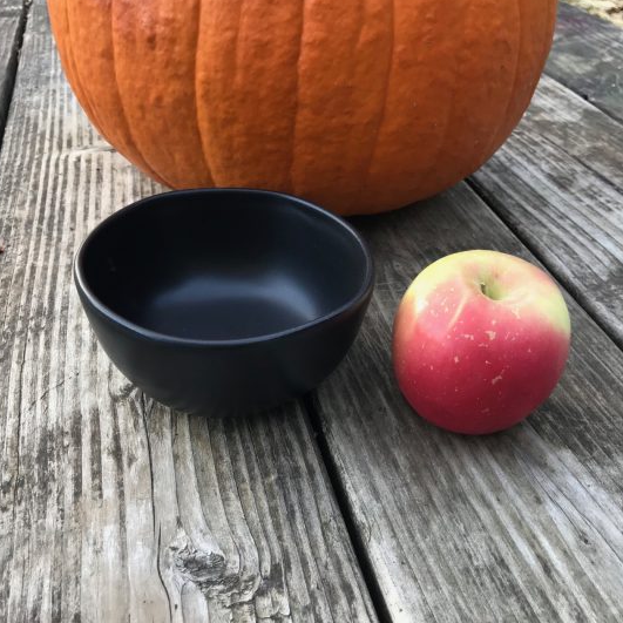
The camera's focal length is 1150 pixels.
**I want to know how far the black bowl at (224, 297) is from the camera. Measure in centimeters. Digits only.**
55.9

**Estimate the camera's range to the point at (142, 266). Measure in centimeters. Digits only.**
54.5

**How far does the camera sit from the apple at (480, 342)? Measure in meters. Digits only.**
0.465

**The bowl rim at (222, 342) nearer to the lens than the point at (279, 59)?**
yes

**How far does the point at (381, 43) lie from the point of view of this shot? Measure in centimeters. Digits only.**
55.3

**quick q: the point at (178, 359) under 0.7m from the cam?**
yes

